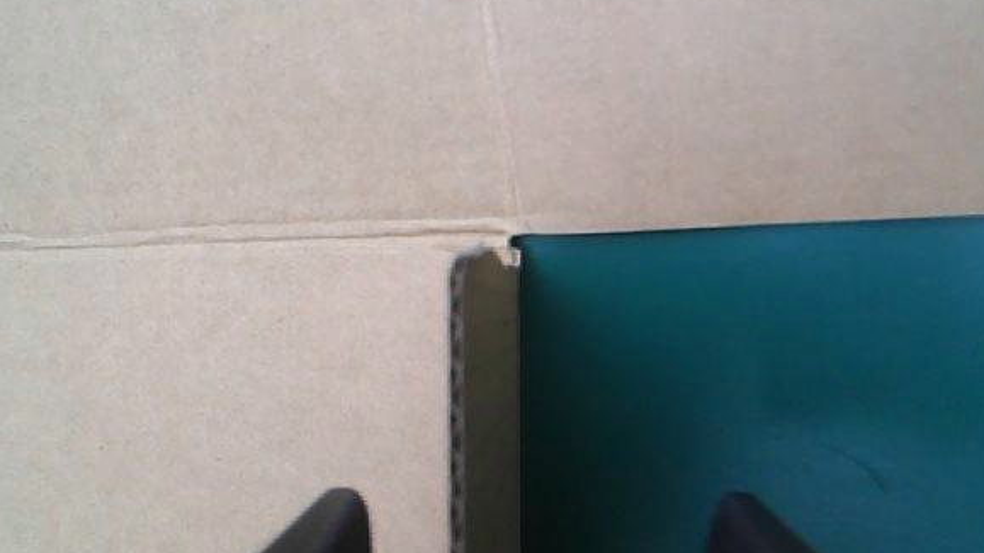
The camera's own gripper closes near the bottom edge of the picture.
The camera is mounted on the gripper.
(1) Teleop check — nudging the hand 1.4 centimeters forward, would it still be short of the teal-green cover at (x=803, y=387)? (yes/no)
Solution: yes
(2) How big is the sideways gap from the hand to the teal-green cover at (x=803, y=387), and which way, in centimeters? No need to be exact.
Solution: right by 5 centimeters
